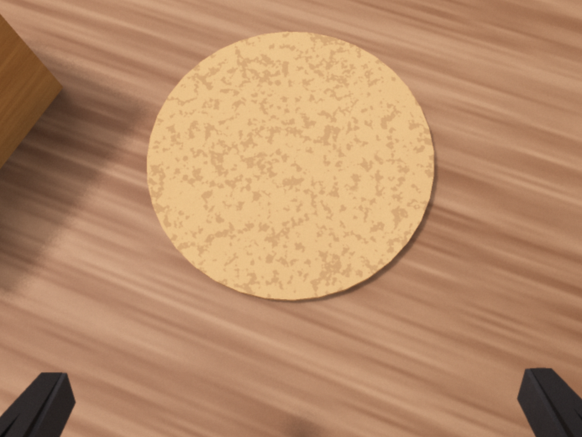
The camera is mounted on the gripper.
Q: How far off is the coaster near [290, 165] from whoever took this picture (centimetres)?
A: It's 17.3 centimetres away.
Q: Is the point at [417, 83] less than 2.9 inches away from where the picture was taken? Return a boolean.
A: False
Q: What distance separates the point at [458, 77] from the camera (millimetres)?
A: The depth is 185 millimetres.
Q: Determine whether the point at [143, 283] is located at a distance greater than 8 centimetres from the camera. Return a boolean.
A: True
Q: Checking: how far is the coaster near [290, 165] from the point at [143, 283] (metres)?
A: Straight line: 0.062 metres.
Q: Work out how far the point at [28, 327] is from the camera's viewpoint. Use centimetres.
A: 16.4 centimetres from the camera.
